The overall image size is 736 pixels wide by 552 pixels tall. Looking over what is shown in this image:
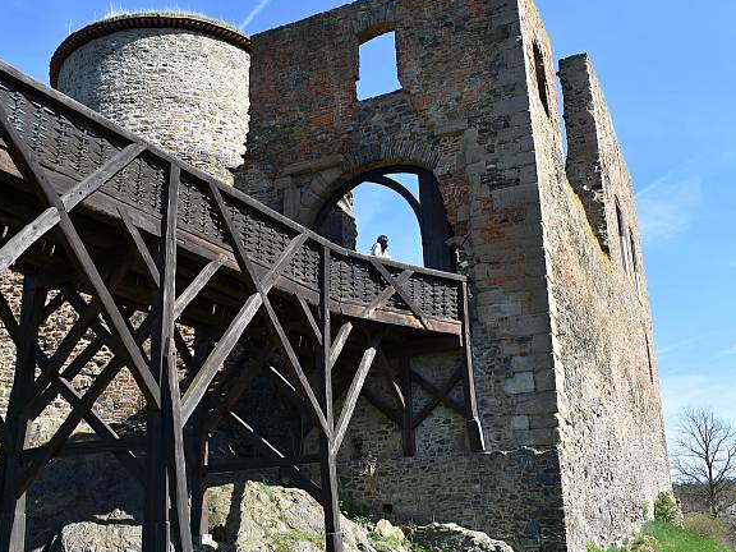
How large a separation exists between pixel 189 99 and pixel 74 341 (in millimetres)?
8821

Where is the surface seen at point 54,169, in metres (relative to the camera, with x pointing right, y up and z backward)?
(-2.35, 0.80, -6.38)

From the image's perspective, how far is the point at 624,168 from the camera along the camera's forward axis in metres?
22.9

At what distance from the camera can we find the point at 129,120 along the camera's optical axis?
606 inches

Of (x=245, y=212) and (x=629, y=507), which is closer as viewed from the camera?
(x=245, y=212)

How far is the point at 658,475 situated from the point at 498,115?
10810mm

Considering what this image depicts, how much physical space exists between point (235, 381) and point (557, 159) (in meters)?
7.32

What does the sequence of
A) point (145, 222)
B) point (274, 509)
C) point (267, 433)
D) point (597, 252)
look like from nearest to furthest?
point (145, 222) < point (274, 509) < point (267, 433) < point (597, 252)

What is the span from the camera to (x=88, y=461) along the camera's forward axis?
11293 mm

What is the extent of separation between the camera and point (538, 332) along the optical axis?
40.1ft

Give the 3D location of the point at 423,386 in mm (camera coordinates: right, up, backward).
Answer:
(783, -1564, -12251)

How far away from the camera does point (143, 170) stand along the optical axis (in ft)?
24.3

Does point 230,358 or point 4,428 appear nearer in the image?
point 4,428

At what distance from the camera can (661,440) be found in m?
21.9

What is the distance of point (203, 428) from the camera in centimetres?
1004

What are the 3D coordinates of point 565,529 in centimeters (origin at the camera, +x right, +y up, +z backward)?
(253, -325, -1118)

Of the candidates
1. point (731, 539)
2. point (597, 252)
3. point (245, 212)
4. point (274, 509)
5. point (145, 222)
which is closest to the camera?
point (145, 222)

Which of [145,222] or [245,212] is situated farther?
[245,212]

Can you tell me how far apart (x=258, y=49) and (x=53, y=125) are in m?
10.0

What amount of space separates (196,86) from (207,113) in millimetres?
611

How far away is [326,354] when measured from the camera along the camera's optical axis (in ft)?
30.6

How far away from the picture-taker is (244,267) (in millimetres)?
8231

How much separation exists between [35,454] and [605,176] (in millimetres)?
13655
